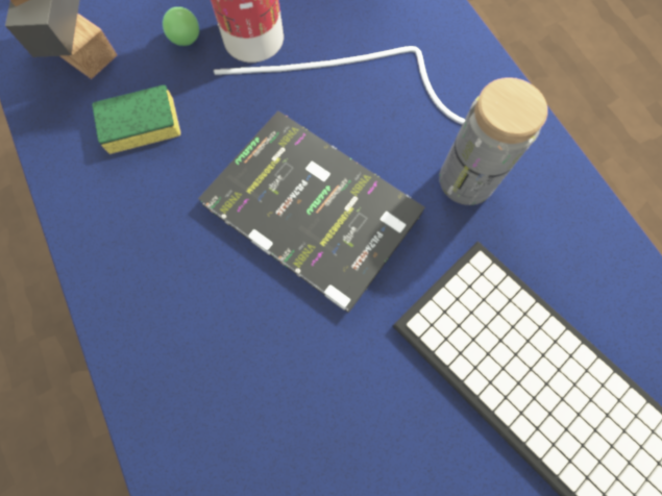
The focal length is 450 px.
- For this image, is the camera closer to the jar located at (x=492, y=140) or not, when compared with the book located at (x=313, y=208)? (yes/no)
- Yes
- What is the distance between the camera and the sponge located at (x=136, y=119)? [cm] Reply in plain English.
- Depth: 51 cm.
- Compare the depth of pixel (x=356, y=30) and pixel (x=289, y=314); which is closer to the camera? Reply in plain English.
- That's pixel (x=289, y=314).
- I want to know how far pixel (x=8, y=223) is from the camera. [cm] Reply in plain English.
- Close to 141 cm.
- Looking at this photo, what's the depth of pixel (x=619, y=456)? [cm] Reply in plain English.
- Somewhere near 41 cm.
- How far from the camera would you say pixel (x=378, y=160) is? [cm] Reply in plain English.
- Maybe 52 cm.
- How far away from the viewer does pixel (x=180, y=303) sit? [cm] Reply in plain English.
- 47 cm or so.
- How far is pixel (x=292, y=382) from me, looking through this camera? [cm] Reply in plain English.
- About 45 cm.
